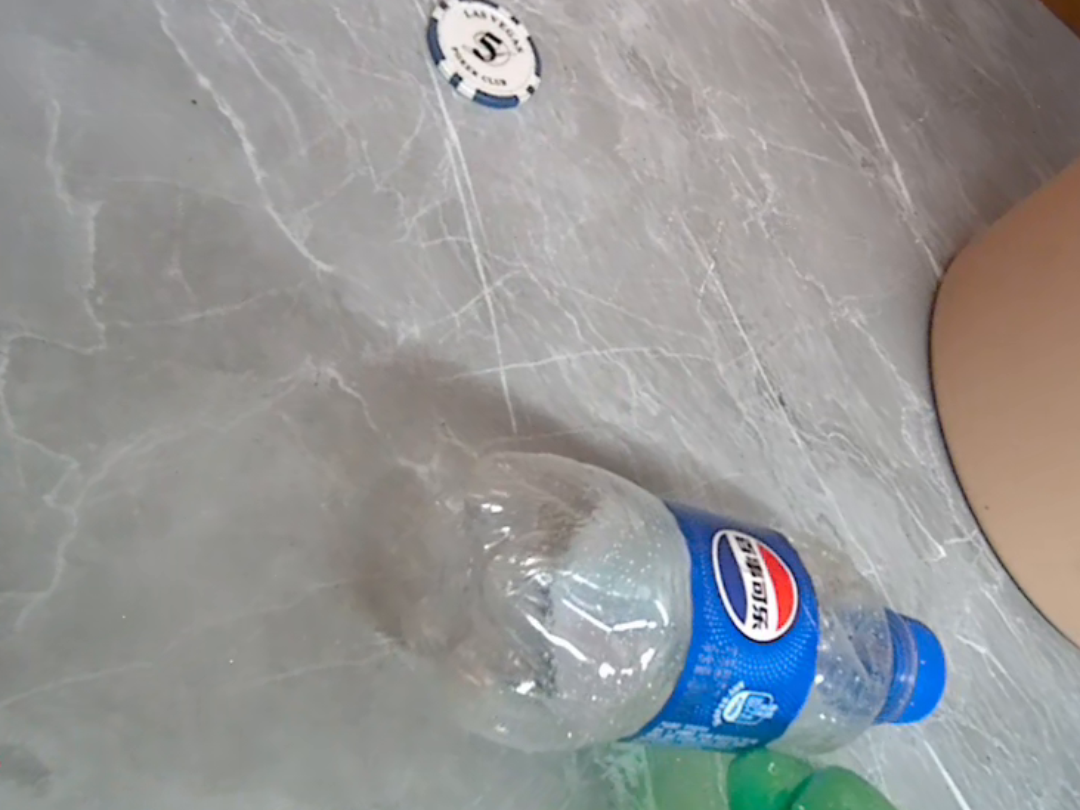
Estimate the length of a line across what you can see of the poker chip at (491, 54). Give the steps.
Actual span ~ 3.9 cm
Endpoints: (427, 30), (539, 72)
Apparent span = sqrt((539 - 427)**2 + (72 - 30)**2) = 120 px
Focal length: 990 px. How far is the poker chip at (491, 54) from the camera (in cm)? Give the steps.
Distance from the camera = focal length * actual span / apparent span = 990 * 3.9 / 120 = 32.2 cm
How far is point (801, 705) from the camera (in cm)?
24.0
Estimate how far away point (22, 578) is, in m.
0.212
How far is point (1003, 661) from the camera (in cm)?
35.3
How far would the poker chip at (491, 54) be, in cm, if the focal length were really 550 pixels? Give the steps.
Distance from the camera = focal length * actual span / apparent span = 550 * 3.9 / 120 = 17.9 cm
